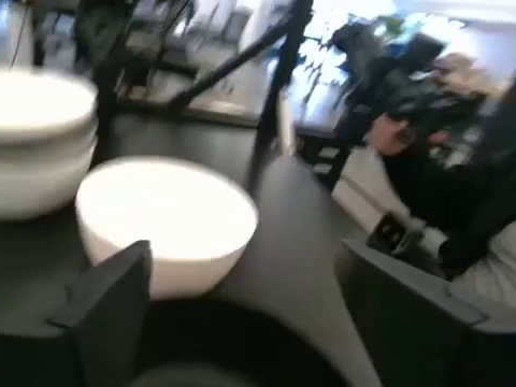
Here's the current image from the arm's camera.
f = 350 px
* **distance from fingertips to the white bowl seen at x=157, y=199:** 29 centimeters
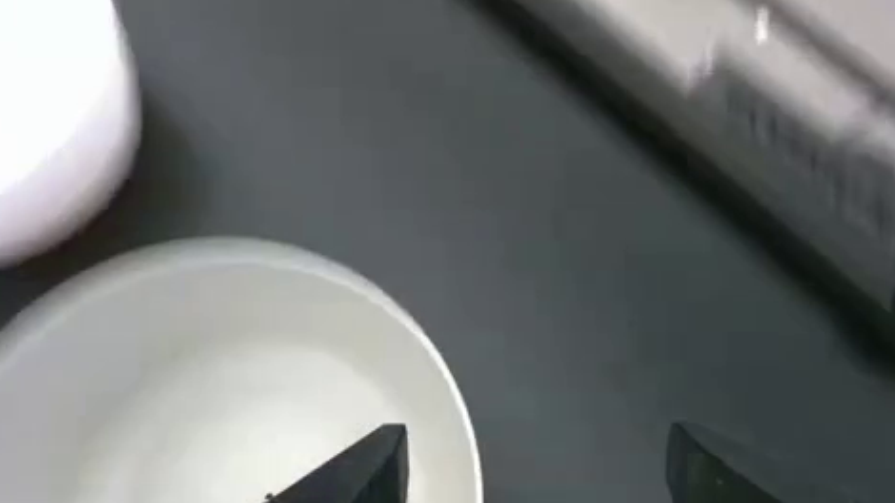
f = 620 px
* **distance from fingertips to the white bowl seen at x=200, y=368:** 17 centimeters
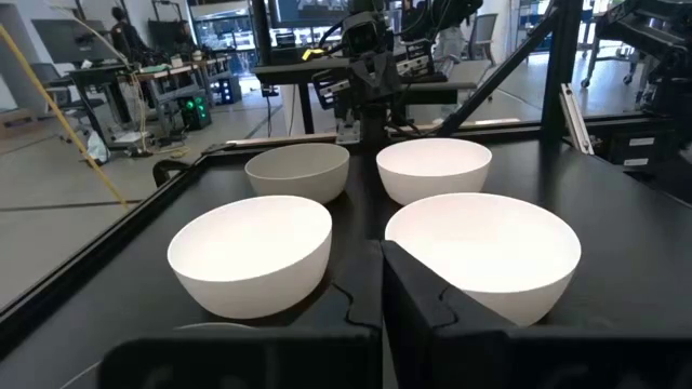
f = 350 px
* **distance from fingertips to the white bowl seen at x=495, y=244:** 30 centimeters
